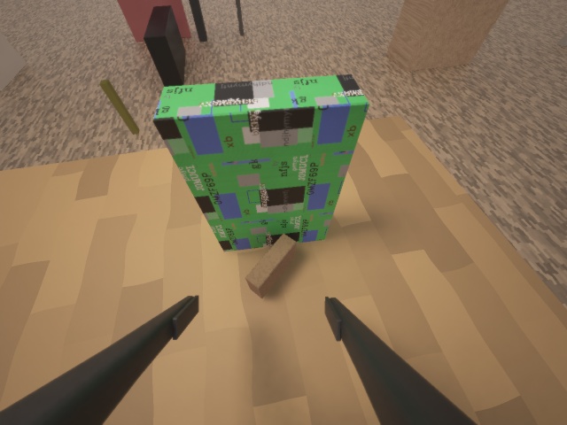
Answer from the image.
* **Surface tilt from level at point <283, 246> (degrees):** 1
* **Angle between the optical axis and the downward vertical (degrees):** 34
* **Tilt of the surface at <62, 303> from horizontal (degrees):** 0
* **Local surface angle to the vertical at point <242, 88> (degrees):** 90
